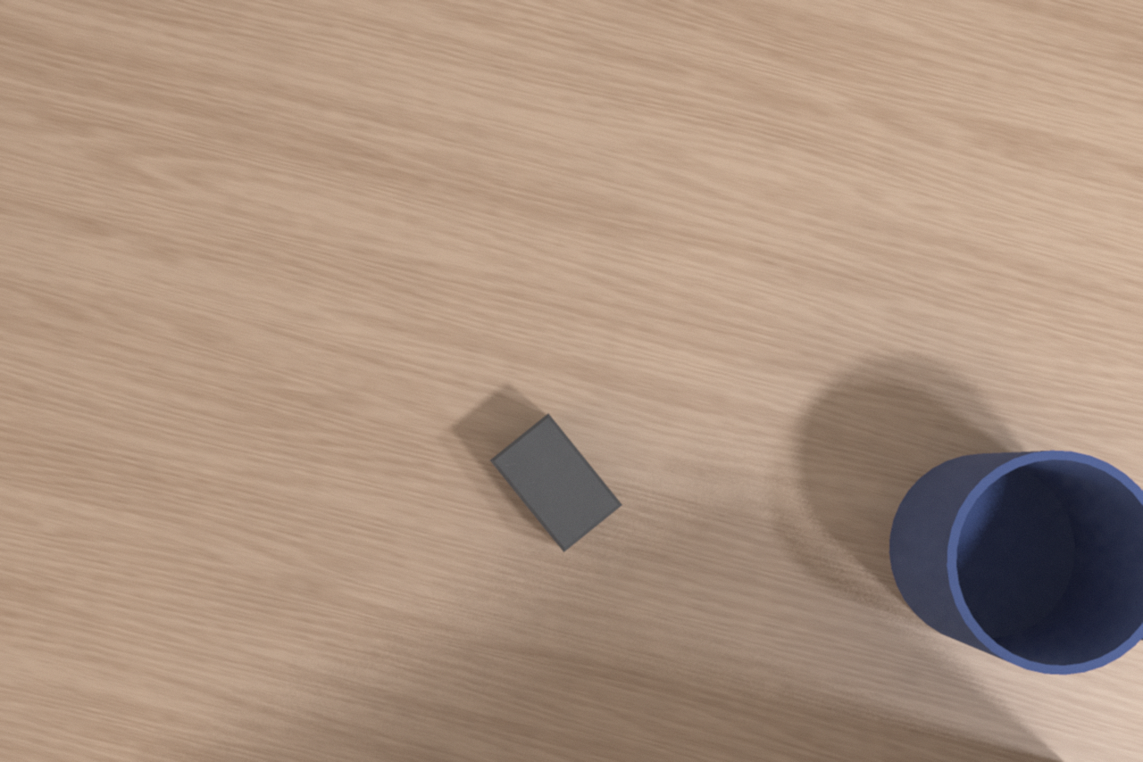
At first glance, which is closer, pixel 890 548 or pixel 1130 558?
pixel 1130 558

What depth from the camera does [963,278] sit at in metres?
0.609

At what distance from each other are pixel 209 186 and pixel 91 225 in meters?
0.047

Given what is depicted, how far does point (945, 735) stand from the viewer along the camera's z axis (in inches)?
23.56

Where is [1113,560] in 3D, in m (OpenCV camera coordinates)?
(0.190, 0.063, 0.557)

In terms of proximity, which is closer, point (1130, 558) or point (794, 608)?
point (1130, 558)

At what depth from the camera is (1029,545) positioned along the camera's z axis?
1.965ft

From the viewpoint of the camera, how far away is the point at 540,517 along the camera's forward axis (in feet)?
1.868

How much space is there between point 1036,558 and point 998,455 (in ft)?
0.229

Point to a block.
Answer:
[555,483]

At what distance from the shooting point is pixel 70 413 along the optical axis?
1.976 ft

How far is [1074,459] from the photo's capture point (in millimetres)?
515

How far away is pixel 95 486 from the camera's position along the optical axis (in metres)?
0.601

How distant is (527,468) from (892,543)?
14.2 cm

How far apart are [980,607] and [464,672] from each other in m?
0.196

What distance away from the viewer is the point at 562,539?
22.40 inches

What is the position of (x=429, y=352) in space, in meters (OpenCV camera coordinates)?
(-0.054, -0.011, 0.605)

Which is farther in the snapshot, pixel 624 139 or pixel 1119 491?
pixel 624 139
